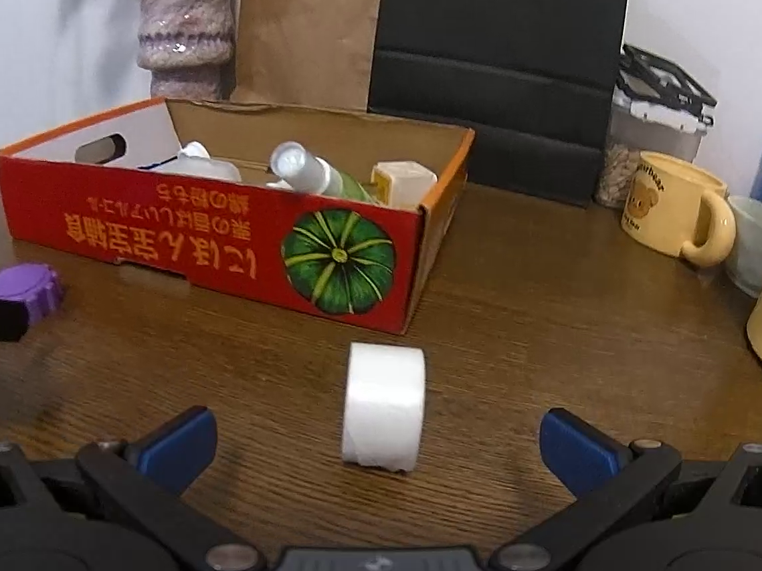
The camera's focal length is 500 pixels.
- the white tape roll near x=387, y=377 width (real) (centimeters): 2.6
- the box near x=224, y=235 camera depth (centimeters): 25.9
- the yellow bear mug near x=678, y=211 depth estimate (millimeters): 390
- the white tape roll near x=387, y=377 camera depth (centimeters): 16.7
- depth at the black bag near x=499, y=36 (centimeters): 44.7
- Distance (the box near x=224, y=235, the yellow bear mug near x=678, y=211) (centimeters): 38.0
